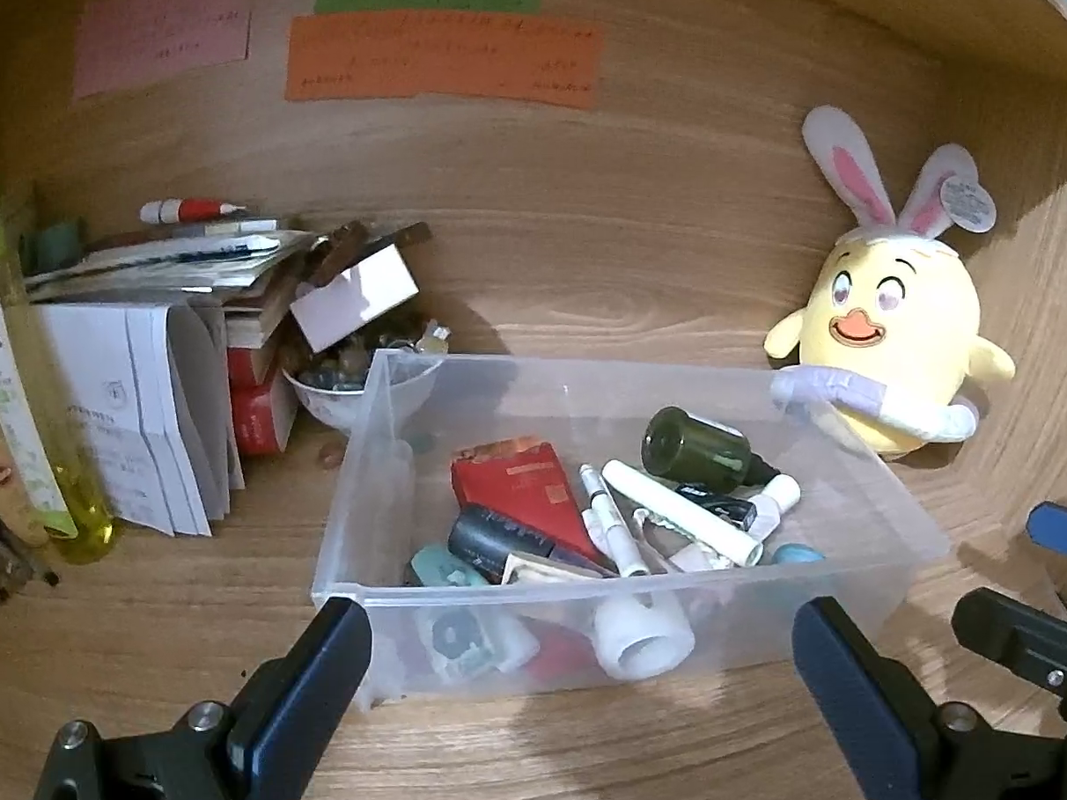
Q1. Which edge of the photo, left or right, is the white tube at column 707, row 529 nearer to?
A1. right

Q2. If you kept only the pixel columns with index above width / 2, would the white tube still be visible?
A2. yes

